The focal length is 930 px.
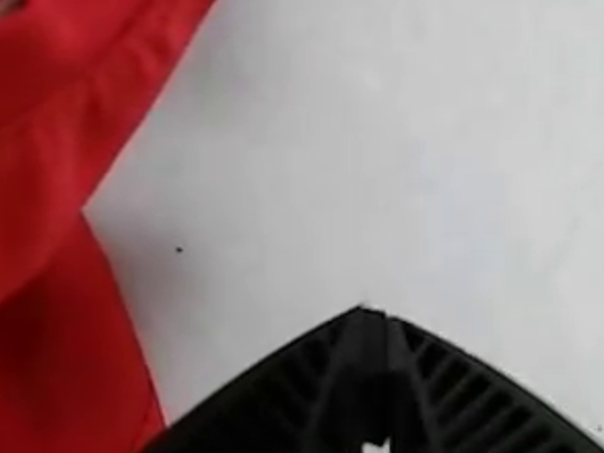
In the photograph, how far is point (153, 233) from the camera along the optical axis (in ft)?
0.547

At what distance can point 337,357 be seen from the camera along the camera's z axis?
4.73 inches

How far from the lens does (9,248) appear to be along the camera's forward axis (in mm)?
123

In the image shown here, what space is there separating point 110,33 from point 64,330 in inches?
2.31

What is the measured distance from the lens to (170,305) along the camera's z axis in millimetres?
172

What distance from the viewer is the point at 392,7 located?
0.144 metres

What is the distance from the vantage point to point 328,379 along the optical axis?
0.115 meters

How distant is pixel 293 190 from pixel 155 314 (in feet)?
0.117

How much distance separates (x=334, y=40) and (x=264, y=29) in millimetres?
11

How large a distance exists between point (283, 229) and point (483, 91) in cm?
4.2

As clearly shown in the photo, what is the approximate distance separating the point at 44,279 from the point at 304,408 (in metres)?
0.060

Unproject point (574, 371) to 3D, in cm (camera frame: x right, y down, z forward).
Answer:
(5.0, 2.7, 16.8)

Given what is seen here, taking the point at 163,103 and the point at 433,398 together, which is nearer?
the point at 433,398

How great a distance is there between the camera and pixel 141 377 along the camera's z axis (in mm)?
170

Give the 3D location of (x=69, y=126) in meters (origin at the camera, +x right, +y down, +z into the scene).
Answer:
(-0.029, -0.013, 0.122)

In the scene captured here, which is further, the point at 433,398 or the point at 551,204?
the point at 551,204

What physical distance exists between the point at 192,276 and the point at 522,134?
6.3 centimetres

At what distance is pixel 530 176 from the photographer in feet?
0.502

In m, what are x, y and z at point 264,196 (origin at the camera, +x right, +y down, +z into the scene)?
(-0.006, -0.005, 0.161)

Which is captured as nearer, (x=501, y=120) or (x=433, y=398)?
(x=433, y=398)

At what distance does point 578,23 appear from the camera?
14.1 centimetres
